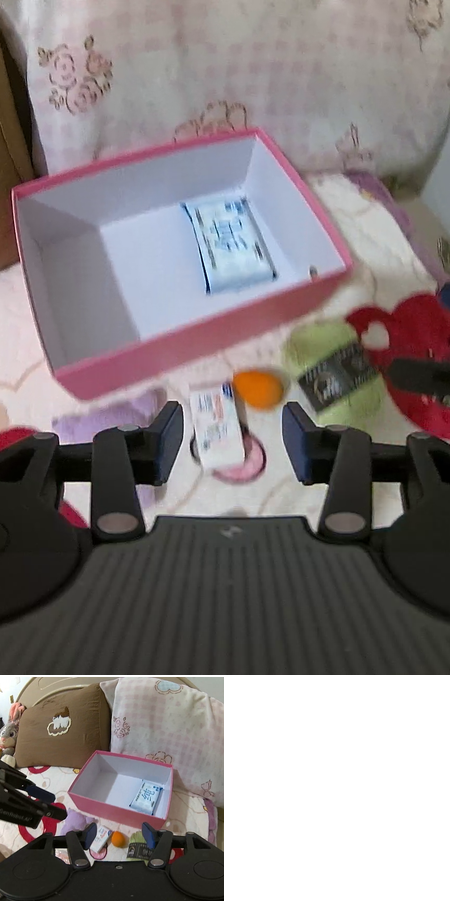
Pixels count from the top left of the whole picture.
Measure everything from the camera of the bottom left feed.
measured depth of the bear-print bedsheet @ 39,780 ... 55.5 cm
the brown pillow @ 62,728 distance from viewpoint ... 45.2 cm
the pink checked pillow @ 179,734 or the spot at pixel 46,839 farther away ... The pink checked pillow @ 179,734
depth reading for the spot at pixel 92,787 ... 47.7 cm
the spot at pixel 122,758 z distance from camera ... 44.4 cm
